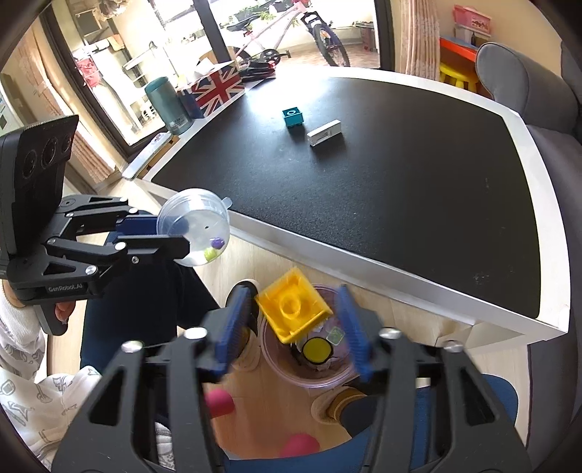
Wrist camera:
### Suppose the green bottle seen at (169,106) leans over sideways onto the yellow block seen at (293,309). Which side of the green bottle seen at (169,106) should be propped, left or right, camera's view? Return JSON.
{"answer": "right"}

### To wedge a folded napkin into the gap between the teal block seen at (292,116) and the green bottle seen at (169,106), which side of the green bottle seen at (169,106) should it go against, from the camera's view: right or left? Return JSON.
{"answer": "right"}

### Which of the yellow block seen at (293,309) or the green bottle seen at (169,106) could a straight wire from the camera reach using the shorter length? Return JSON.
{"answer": "the yellow block"}

